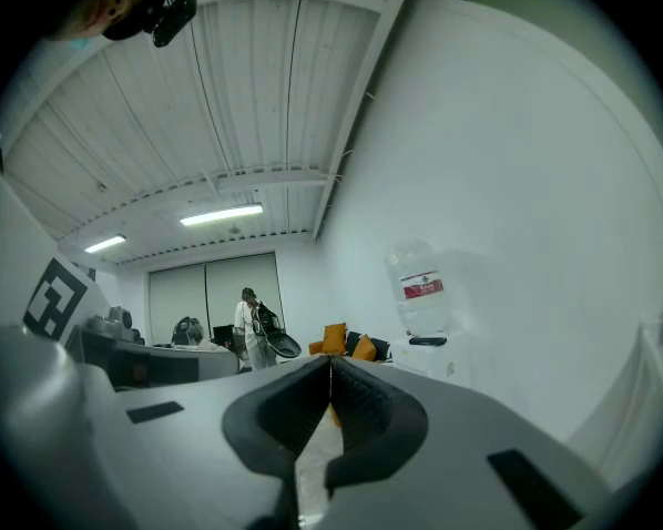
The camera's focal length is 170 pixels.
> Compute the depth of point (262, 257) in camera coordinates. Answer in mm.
3668 millimetres.
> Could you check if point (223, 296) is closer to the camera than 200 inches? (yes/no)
Yes.
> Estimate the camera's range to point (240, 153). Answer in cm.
157.9 centimetres.
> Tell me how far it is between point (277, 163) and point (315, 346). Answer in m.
2.675 metres.
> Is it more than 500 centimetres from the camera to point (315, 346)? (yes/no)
No.
